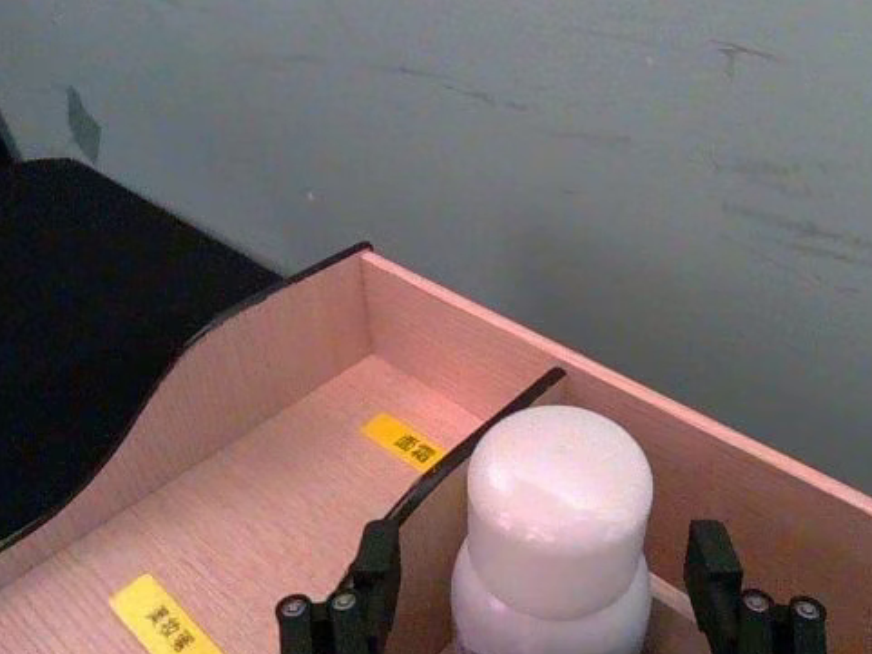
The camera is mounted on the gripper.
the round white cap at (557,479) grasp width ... 3 cm
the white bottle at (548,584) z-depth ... 13 cm
